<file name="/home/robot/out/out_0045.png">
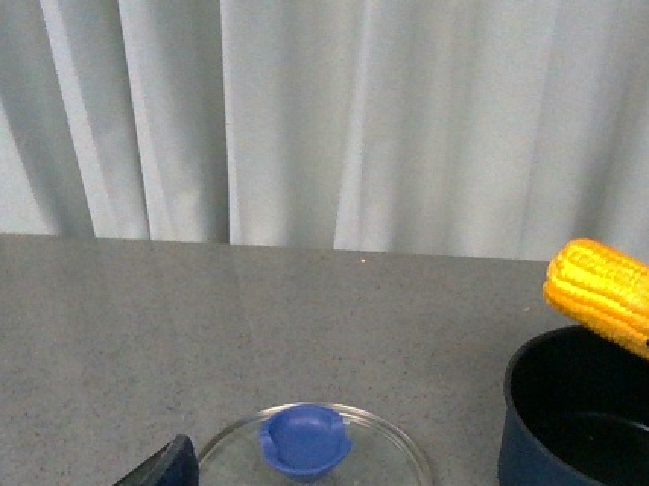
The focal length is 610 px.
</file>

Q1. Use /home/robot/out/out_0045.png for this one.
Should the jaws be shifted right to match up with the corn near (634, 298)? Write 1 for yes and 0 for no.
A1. 1

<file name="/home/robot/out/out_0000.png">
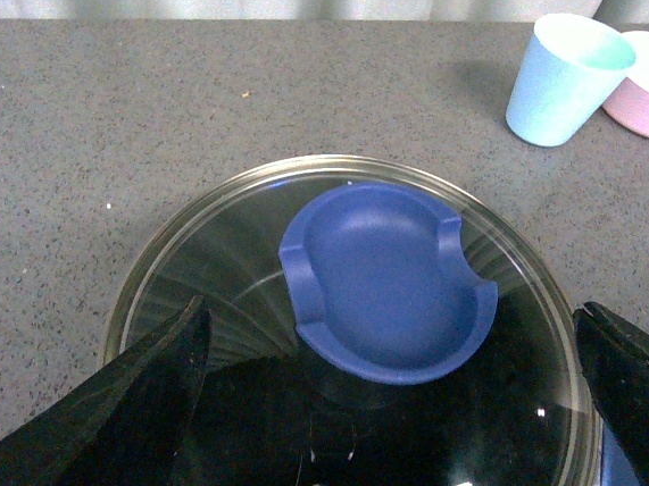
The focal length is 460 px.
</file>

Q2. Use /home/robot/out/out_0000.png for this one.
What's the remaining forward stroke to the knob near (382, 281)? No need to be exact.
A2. Roughly 23 millimetres

